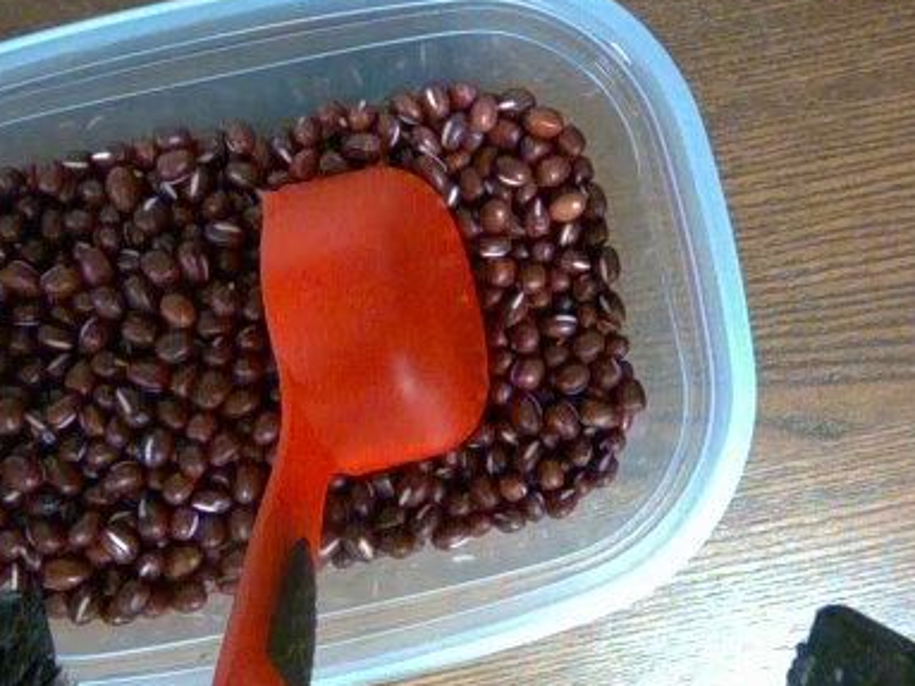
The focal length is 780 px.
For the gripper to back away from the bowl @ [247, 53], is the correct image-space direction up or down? Down.
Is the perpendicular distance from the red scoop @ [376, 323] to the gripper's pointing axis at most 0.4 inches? Nope.
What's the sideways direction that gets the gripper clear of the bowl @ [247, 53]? Right.
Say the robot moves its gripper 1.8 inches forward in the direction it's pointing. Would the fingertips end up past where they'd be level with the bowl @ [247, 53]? Nope.
